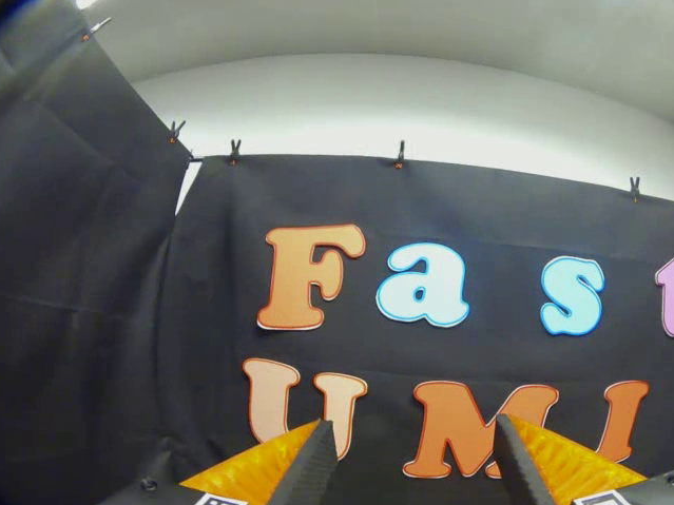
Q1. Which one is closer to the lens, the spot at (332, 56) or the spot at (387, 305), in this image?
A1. The spot at (387, 305)

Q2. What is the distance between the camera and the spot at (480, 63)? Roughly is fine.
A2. About 87 centimeters

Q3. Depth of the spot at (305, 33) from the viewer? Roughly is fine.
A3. About 90 centimeters

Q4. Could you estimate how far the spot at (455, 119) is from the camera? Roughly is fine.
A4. About 77 centimeters

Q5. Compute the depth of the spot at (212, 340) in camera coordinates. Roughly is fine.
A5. About 71 centimeters

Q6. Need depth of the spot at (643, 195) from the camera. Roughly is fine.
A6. About 55 centimeters

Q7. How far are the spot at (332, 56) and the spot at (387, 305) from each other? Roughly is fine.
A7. About 94 centimeters

